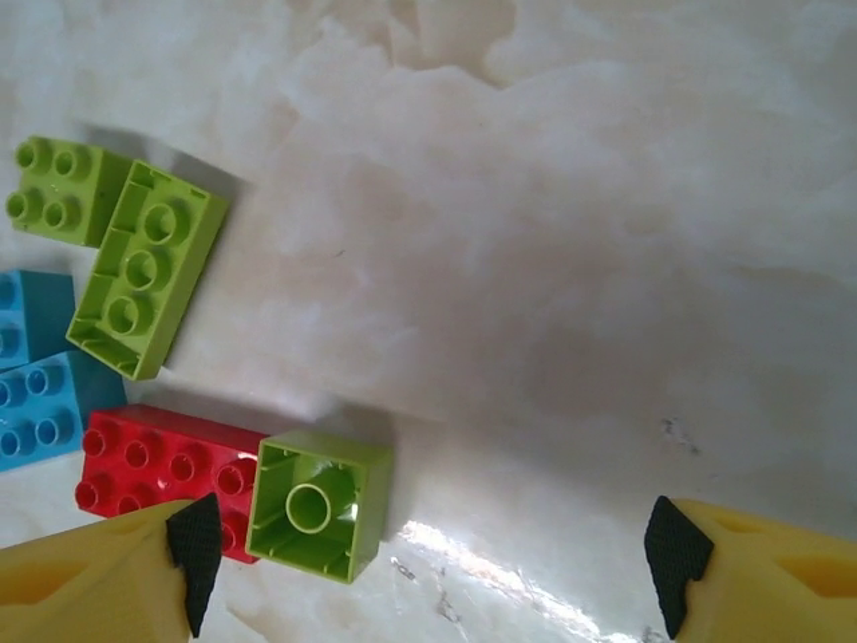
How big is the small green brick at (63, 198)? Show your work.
Actual span: about 3.1 cm
Edge pixels: (54, 238), (77, 142)
Span in the image = sqrt((77 - 54)^2 + (238 - 142)^2) = 99 px
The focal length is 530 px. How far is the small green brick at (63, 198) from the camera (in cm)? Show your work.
Depth = focal length * actual span / span in the image = 530 * 3.1 / 99 = 16.6 cm
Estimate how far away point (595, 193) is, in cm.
14.2
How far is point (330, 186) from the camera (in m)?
0.163
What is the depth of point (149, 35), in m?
0.182
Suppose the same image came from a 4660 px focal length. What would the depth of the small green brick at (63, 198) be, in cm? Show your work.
Depth = focal length * actual span / span in the image = 4660 * 3.1 / 99 = 145.9 cm
